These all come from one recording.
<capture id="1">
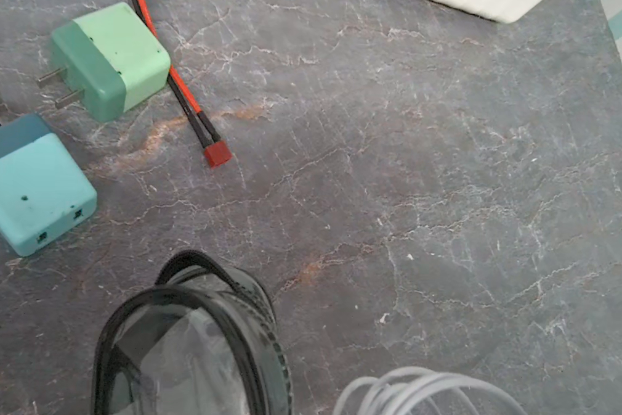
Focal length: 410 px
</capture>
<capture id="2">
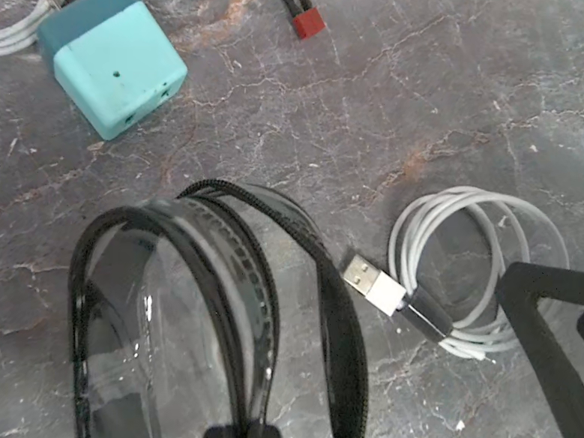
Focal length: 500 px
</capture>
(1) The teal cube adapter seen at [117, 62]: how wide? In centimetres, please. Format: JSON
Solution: {"estimate_cm": 4.4}
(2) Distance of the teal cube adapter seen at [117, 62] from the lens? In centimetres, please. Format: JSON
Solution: {"estimate_cm": 19.0}
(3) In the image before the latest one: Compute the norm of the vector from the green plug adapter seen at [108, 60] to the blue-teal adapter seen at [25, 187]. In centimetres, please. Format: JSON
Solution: {"estimate_cm": 7.3}
